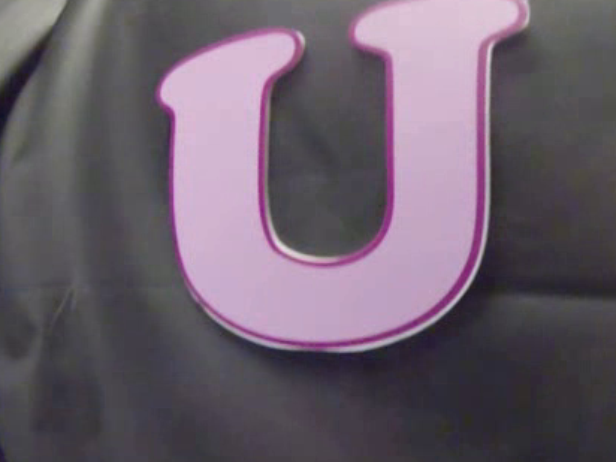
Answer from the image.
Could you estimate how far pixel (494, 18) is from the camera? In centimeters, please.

That's 29.5 cm.

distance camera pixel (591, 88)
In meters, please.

The depth is 0.267 m.

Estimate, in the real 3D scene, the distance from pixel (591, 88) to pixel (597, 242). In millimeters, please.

About 118 mm.

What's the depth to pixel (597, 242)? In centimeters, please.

The depth is 26.3 cm.

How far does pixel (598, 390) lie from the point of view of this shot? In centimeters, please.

Pixel (598, 390) sits about 25.8 cm away.

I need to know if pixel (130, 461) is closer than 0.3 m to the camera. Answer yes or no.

no

